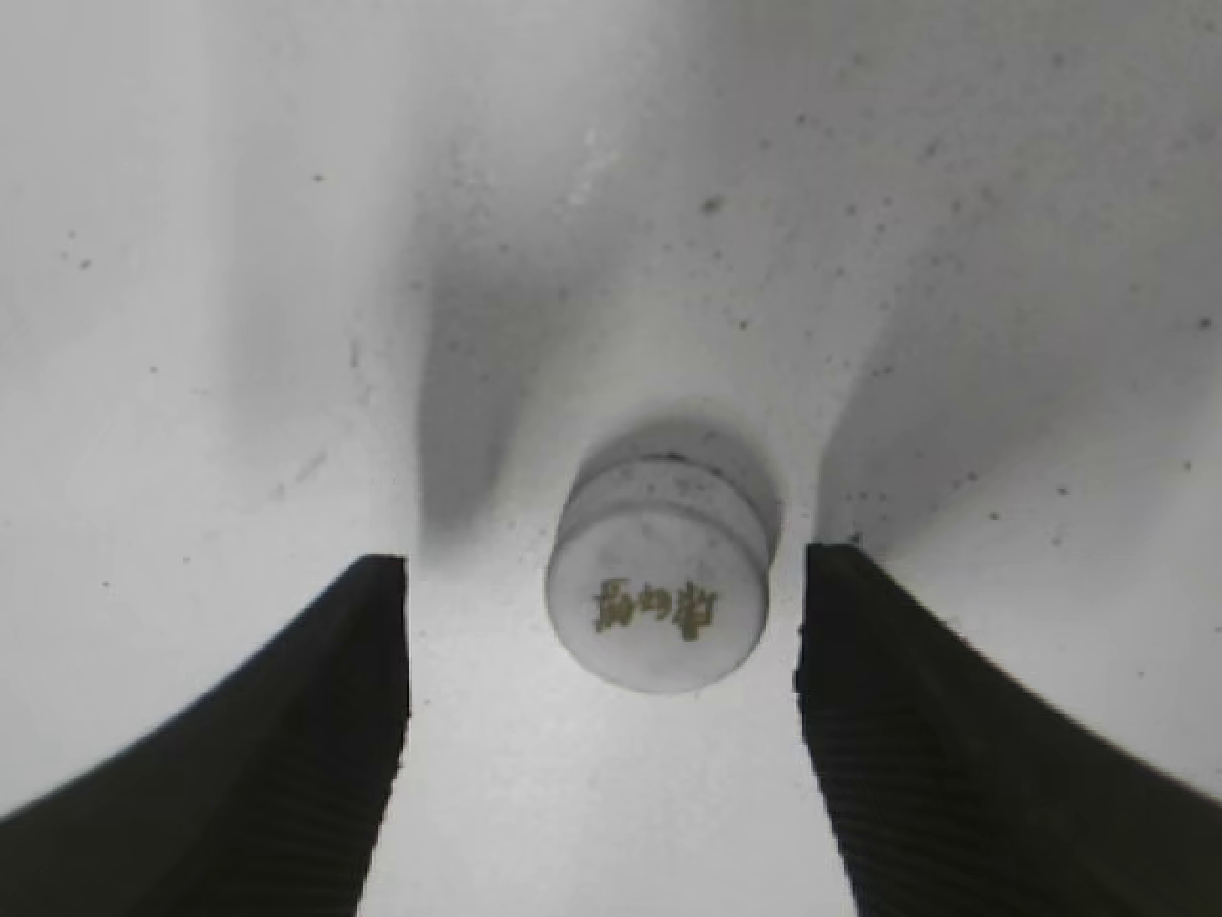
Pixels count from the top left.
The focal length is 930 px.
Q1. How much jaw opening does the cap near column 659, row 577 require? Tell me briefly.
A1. Approximately 2.7 centimetres.

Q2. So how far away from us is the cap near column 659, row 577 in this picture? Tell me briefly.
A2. Roughly 11.2 centimetres.

